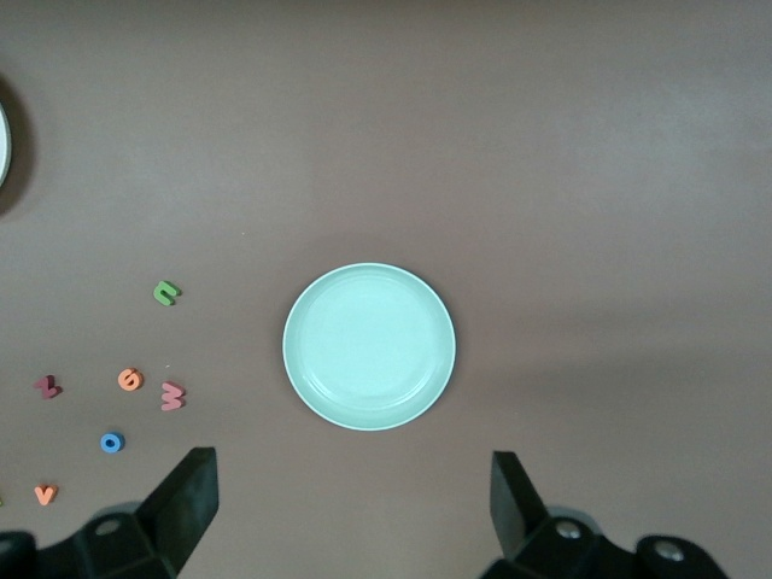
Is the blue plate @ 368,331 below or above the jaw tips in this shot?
above
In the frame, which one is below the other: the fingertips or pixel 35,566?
pixel 35,566
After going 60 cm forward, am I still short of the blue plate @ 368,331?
no
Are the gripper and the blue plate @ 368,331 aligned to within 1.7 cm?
no
